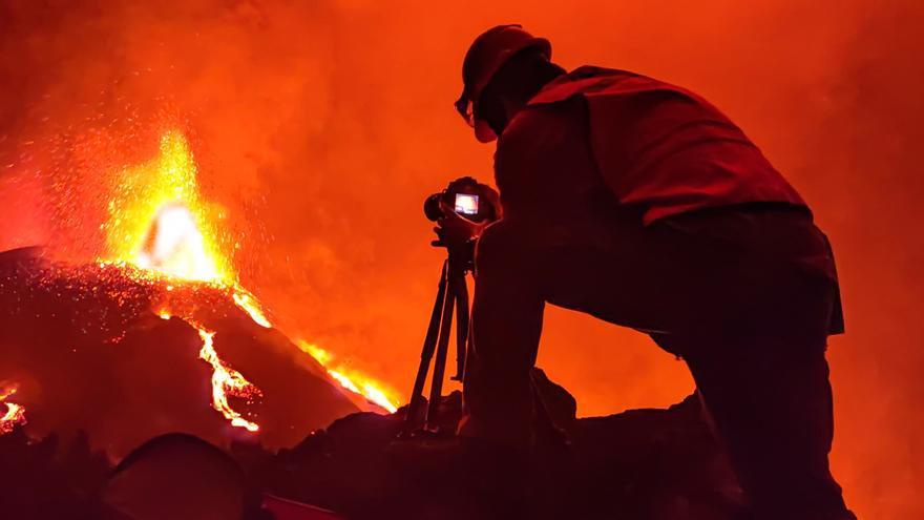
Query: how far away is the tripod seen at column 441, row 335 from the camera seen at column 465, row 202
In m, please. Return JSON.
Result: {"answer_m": 0.380}
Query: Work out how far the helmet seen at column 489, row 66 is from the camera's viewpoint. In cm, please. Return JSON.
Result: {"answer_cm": 215.0}
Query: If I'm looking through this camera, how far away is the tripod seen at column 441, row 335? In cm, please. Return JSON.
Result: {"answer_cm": 247.4}
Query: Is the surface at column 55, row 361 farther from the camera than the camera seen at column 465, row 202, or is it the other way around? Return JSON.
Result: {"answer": "surface at column 55, row 361"}
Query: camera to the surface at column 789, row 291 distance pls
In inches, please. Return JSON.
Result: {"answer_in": 69.8}
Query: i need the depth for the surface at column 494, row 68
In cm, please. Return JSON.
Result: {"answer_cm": 214.0}
